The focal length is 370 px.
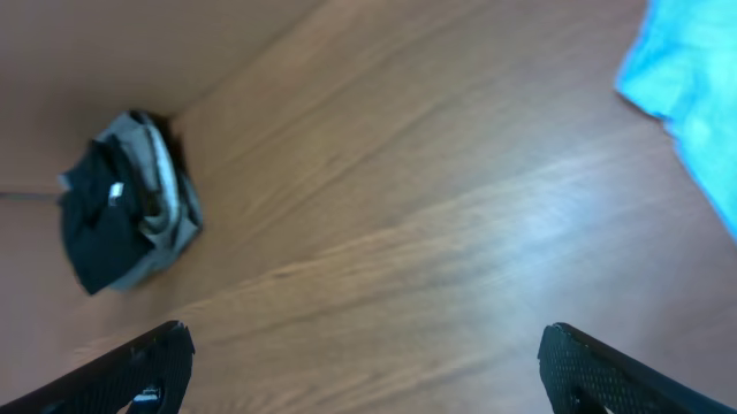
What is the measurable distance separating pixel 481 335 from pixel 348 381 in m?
0.179

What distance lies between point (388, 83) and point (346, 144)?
0.098 metres

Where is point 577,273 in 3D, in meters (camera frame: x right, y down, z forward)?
(0.200, 0.064, 0.349)

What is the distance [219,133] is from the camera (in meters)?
0.665

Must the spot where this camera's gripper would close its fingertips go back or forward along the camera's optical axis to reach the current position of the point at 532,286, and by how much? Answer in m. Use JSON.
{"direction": "forward", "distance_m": 0.273}

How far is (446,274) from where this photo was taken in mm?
415

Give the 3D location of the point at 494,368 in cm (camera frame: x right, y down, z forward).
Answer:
(13.0, 16.5, 37.5)

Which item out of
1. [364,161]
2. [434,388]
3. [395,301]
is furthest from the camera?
[364,161]

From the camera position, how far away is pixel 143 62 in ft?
1.957

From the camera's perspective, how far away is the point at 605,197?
0.346 meters

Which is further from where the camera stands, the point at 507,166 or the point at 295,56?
the point at 295,56

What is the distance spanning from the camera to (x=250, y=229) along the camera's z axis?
23.14 inches

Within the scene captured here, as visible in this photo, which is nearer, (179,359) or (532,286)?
(179,359)

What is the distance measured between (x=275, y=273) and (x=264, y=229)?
72 millimetres

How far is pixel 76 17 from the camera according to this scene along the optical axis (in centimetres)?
49.4

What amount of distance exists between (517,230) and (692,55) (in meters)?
0.205

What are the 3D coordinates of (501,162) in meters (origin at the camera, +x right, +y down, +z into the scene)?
(0.146, -0.046, 0.400)

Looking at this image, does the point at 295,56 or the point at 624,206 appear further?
the point at 295,56

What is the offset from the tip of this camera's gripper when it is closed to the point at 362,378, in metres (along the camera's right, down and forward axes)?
(-0.003, 0.175, 0.355)

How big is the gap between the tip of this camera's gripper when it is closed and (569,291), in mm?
324

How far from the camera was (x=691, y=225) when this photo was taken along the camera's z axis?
1.019ft

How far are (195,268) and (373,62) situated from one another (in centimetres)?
45.4

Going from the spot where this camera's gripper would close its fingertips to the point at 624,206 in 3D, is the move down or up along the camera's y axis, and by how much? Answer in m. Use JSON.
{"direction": "up", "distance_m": 0.034}

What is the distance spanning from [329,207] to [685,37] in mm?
405

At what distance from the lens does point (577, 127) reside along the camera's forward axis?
0.367m

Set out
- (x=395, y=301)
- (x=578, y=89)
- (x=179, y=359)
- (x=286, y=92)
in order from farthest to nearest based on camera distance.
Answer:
(x=286, y=92) → (x=395, y=301) → (x=578, y=89) → (x=179, y=359)

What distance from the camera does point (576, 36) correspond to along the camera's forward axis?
37.9 cm
